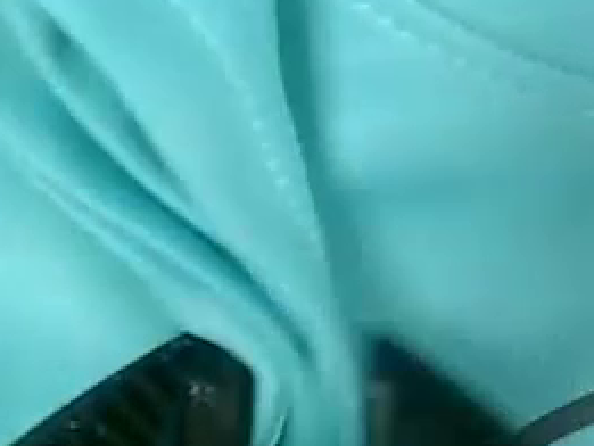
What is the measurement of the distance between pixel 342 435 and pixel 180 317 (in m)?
0.026

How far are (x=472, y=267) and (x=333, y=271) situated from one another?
18 mm

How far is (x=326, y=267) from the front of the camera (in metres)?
0.126

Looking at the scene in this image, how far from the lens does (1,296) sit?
0.419 feet

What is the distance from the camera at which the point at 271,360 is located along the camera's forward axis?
12.5cm

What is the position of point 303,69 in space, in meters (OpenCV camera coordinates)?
(0.001, -0.018, 0.122)

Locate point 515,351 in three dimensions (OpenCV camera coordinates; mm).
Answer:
(28, 17, 134)

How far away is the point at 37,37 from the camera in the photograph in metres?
0.119

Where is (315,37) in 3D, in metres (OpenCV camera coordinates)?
(0.002, -0.022, 0.121)

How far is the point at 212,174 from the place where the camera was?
120mm

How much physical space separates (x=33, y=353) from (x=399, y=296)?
0.153 ft

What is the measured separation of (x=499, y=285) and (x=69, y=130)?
2.24 inches

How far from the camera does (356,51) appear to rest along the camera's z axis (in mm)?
122

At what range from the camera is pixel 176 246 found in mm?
123

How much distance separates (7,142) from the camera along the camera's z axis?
4.77 inches

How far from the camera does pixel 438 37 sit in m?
0.121
